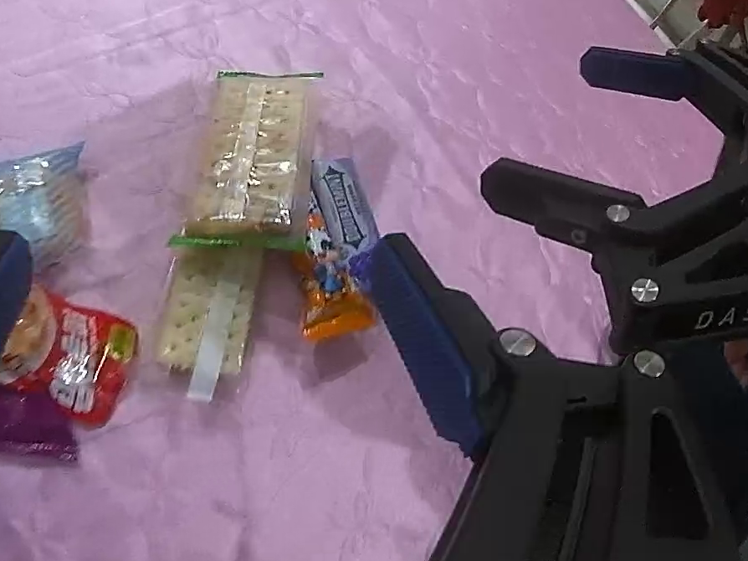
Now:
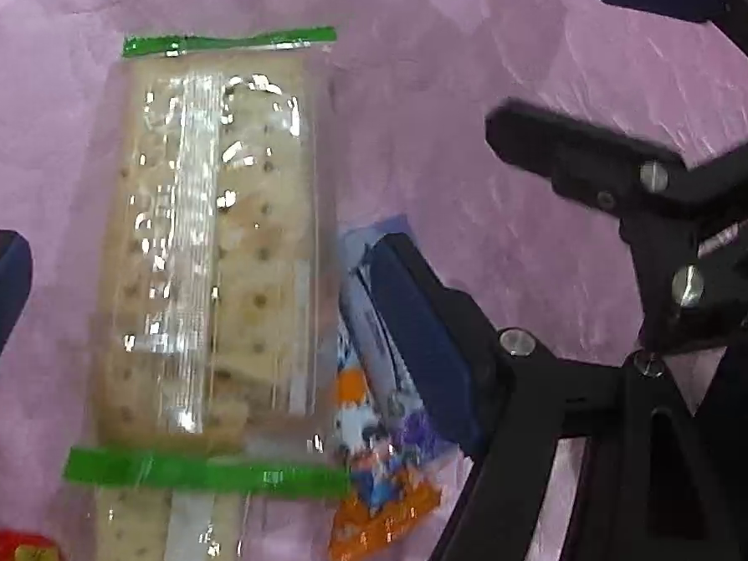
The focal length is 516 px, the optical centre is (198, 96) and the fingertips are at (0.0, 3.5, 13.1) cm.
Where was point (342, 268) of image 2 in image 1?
[314, 172]
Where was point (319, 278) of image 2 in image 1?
[301, 167]
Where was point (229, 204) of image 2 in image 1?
[263, 135]
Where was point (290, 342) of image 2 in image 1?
[292, 187]
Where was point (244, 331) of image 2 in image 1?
[265, 181]
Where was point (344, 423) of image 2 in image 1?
[311, 238]
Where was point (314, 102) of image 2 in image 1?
[309, 101]
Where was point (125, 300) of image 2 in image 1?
[210, 167]
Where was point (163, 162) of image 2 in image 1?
[233, 117]
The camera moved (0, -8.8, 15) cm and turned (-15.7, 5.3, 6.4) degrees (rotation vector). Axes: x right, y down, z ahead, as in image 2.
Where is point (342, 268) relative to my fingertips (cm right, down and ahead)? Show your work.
Same point in image 1: (314, 172)
Lens distortion: noticeable, but triangulation still works here
With the camera's turn undone = (314, 172) rotated by (15.7, -5.3, -6.4) degrees = (264, 19)
Shift in y = 19 − 268 = -249 px
Pixels from centre = 19 − 96 = -77 px
Depth = (focal length × move down − pixels from centre × move ahead) ÷ shift = (516 × (-8.8) − (-77) × 15) ÷ (-249) = (-4540.8 − (-1155)) ÷ (-249) = -3385.8 ÷ (-249) = 13.6 cm
Right of the camera ≈ 4.1 cm
Down from the camera ≈ 4.9 cm
From the fingertips = (right, down, depth) − fingertips = (4.1, 4.9, 13.6) − (0.0, 3.5, 13.1) = (4.1, 1.4, 0.5) cm
Between the fingers? maybe
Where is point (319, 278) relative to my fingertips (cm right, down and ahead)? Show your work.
Same point in image 1: (301, 167)
Lens distortion: small
With the camera's turn undone = (301, 167) rotated by (15.7, -5.3, -6.4) degrees = (251, 16)
Shift in y = 16 − 278 = -262 px
Pixels from centre = 16 − 96 = -80 px
Depth = (focal length × move down − pixels from centre × move ahead) ÷ shift = (516 × (-8.8) − (-80) × 15) ÷ (-262) = (-4540.8 − (-1200)) ÷ (-262) = -3340.8 ÷ (-262) = 12.8 cm
Right of the camera ≈ 3.2 cm
Down from the camera ≈ 4.8 cm
From the fingertips = (right, down, depth) − fingertips = (3.2, 4.8, 12.8) − (0.0, 3.5, 13.1) = (3.2, 1.3, -0.3) cm
Between the fingers? maybe
